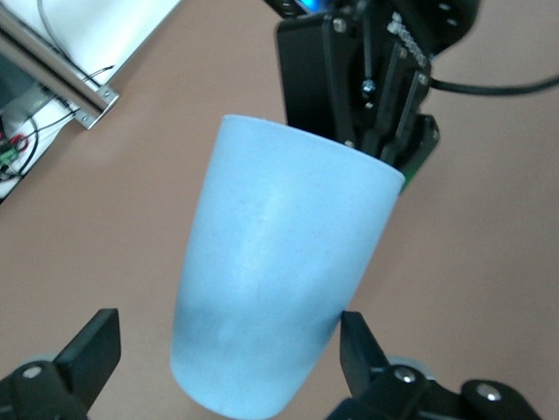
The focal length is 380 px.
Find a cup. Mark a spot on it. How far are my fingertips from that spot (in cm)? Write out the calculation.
Where the fingertips would meet: pixel (228, 333), depth: about 16.4 cm
Cup: pixel (295, 205), depth: about 13.3 cm
Forward = object depth - fingertip depth = 13.3 - 16.4 = -3.1 cm
Right of the fingertips: about 2.6 cm
Down from the fingertips: about -5.7 cm
Distance = sqrt(forward^2 + right^2 + down^2) = sqrt((-3.1)^2 + 2.6^2 + (-5.7)^2) = 7.0 cm
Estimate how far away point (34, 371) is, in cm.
10.4
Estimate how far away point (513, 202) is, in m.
0.574
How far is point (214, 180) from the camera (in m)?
0.151
